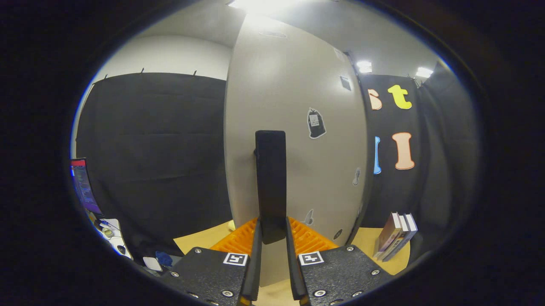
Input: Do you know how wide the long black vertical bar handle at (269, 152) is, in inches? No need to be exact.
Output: 1 in.
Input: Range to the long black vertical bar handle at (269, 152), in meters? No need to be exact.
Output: 0.13 m.
